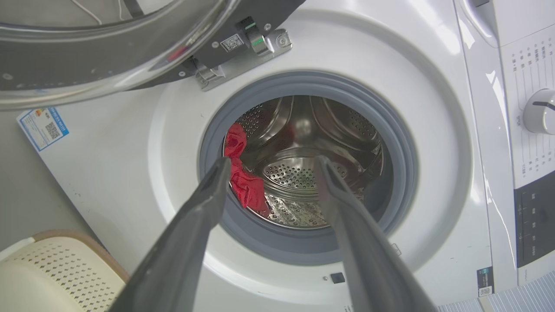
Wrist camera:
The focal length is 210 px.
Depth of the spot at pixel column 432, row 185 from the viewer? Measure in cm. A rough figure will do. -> About 31cm from the camera.
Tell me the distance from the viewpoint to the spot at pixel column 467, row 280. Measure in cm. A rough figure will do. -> That's 33cm.
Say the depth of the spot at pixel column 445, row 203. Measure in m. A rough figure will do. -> Somewhere near 0.31m.
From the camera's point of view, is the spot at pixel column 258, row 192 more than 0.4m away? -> Yes.
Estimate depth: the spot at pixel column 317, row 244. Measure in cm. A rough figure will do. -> The spot at pixel column 317, row 244 sits about 40cm away.
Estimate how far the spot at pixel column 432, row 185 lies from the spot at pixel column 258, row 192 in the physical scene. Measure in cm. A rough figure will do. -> I get 34cm.
